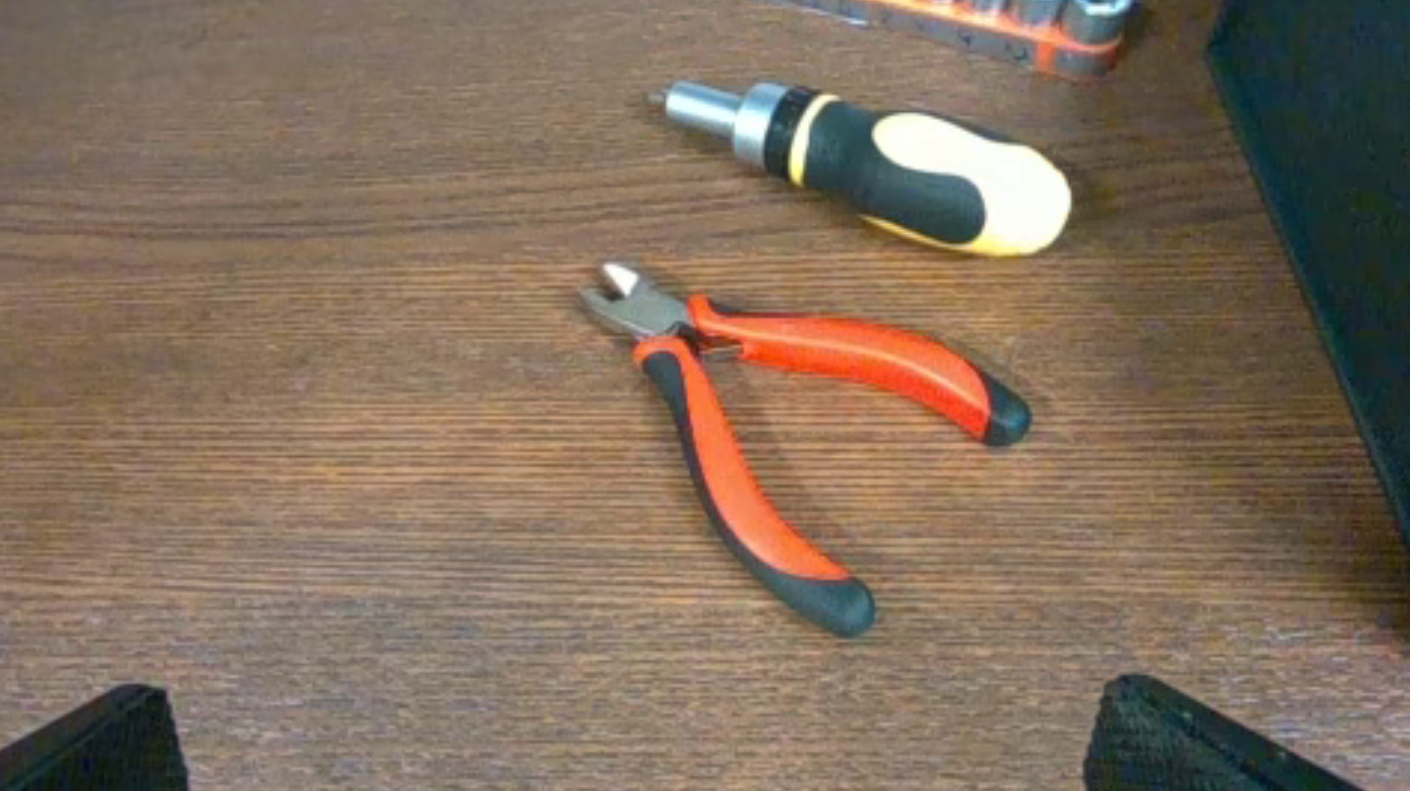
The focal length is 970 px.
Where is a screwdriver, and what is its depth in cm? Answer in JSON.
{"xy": [941, 182], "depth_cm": 22.6}
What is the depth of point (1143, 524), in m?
0.205
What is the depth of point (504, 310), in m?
0.255
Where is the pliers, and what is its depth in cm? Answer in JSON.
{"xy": [855, 349], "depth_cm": 22.3}
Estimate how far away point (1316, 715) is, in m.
0.181
